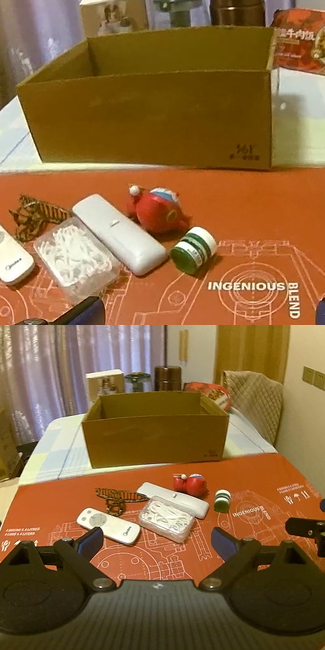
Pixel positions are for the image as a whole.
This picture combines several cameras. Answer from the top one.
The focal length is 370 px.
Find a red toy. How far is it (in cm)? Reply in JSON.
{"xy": [159, 210], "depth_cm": 34.7}
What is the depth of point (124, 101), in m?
0.408
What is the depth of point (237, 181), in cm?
43.3
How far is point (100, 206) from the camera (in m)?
0.399
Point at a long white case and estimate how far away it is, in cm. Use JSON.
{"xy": [120, 233], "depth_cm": 35.6}
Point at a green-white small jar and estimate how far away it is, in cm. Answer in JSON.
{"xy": [193, 251], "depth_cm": 31.6}
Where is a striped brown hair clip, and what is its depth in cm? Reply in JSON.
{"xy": [35, 214], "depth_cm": 39.4}
